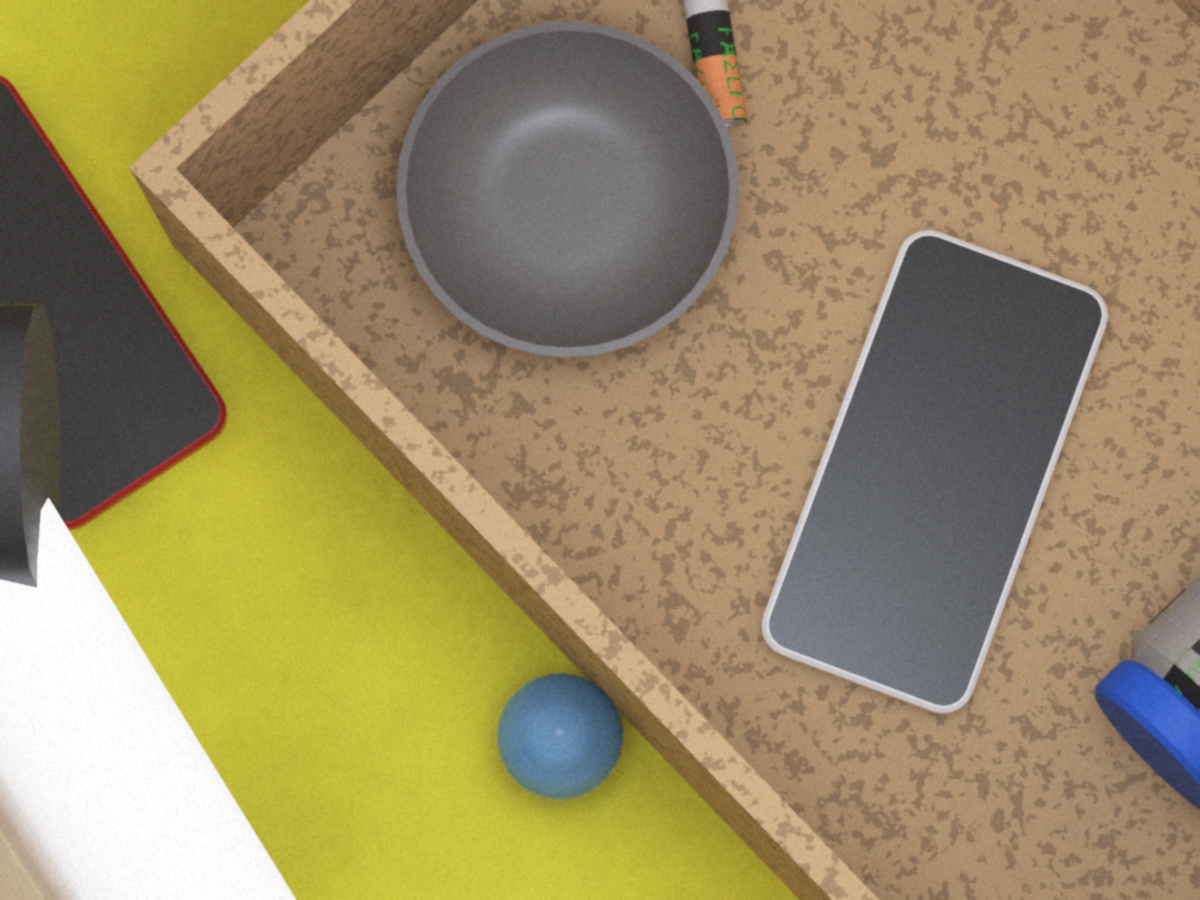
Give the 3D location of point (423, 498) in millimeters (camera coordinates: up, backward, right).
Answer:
(-15, -1241, -55)

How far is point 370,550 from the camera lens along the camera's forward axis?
1274mm

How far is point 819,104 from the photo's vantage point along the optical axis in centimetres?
129.2

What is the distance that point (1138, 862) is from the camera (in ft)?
4.123

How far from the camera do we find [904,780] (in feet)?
4.135

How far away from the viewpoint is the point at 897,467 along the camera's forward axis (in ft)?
4.155

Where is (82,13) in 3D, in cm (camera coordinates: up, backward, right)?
(14.2, -130.0, -16.9)

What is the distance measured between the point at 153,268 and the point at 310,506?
93 millimetres

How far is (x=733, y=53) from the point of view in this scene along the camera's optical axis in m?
1.283

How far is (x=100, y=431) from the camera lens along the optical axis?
127.1 cm

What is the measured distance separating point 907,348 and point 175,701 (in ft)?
0.850

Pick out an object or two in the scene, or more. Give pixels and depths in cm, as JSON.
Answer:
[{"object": "ball", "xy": [560, 736], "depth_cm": 122.6}, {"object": "bowl", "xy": [567, 189], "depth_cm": 128.4}]

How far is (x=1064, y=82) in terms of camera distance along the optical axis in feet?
4.241

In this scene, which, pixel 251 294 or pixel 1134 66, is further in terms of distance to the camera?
pixel 1134 66

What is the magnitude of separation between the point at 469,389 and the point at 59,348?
13.2 centimetres

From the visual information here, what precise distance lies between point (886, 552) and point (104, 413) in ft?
0.831
